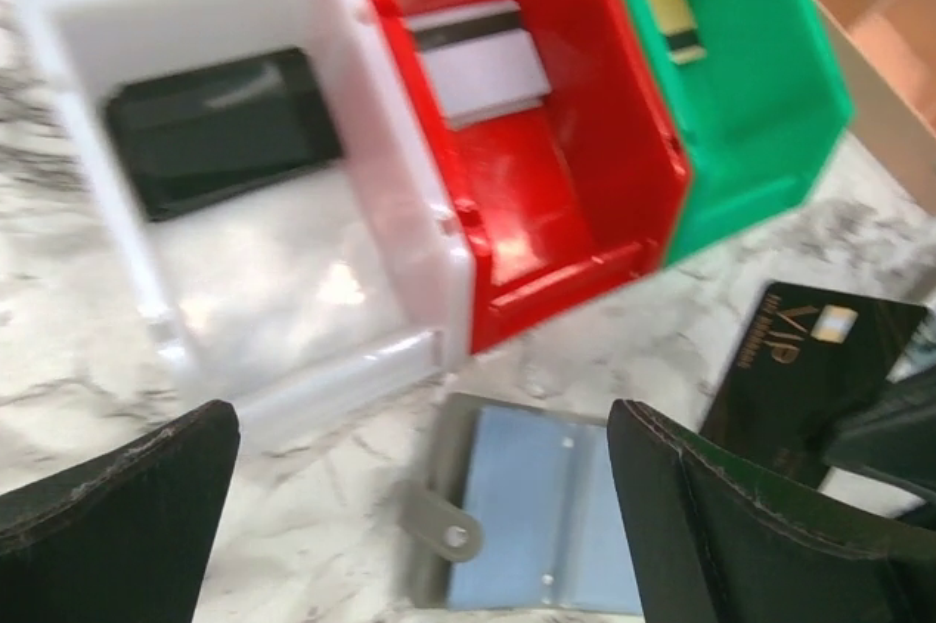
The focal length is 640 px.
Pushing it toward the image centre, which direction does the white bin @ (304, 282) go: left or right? Right.
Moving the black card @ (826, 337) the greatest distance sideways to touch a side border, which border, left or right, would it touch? Left.
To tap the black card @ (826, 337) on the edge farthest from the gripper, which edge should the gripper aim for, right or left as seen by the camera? Right.
